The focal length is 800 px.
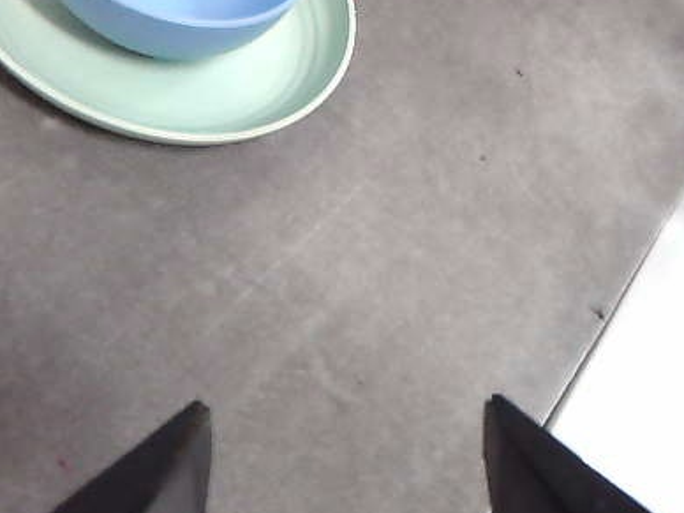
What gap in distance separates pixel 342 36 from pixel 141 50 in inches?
4.35

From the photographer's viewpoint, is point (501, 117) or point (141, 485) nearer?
point (141, 485)

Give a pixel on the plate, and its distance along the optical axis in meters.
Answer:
(286,71), 0.419 meters

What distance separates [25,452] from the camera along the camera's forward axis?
296 mm

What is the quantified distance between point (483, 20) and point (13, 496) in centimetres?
38.5

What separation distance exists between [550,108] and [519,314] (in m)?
0.153

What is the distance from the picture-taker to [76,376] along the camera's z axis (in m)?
0.314

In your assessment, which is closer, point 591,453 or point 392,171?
point 591,453

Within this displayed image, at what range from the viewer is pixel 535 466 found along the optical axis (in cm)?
9.8

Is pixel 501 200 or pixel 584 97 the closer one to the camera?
pixel 501 200

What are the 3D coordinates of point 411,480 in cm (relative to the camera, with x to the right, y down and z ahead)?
(3.0, 9.7, 35.1)

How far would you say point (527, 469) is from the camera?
3.83 inches

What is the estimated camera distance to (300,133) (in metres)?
0.412

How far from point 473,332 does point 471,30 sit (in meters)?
0.208

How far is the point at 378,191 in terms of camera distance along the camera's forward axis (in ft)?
1.360

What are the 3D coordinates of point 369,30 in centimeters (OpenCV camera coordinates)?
(1.6, -13.3, 46.5)

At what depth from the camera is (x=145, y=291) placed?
34.1 centimetres

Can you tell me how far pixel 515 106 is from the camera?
0.485 m
